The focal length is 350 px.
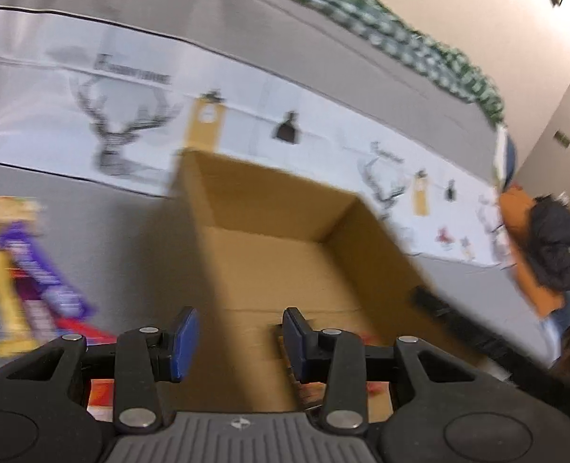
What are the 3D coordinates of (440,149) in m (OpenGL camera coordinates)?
(0.467, 0.240, -0.954)

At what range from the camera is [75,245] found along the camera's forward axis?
0.34 metres

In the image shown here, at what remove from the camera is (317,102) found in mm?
691

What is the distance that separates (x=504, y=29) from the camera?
1026 mm

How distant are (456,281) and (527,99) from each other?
1.27 m

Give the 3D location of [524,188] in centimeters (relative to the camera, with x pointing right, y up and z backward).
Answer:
(152.0, 26.3, -182.9)

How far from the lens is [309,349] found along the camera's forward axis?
0.335ft

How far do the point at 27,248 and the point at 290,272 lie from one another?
1.028 feet

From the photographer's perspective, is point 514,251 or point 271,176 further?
point 514,251

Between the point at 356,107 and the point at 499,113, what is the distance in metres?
0.72

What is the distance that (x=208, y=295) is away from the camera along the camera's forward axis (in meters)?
0.24

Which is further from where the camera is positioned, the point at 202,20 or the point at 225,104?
the point at 225,104

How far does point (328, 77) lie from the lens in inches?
27.01

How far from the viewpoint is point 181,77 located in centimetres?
53.6

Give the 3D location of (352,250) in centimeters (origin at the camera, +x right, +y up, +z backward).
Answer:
(10.0, -2.8, -51.3)

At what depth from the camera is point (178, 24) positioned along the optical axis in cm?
49.5

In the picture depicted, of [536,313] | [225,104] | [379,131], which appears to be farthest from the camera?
[536,313]

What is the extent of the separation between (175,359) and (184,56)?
562mm

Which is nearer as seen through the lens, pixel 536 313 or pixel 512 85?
pixel 536 313

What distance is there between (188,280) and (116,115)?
1.254ft

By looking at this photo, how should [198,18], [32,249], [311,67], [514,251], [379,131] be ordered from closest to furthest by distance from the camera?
[32,249], [198,18], [311,67], [379,131], [514,251]

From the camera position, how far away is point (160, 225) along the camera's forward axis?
14.64 inches

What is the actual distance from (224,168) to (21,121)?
0.35 metres
